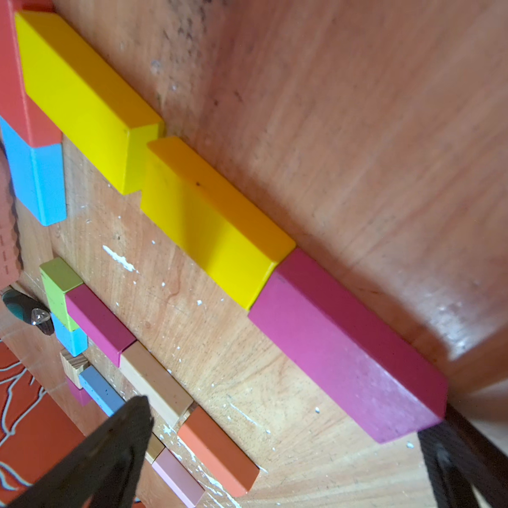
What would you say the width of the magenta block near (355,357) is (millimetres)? 30 millimetres
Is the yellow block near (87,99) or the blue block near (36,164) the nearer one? the yellow block
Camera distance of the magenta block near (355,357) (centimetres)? 8.5 centimetres
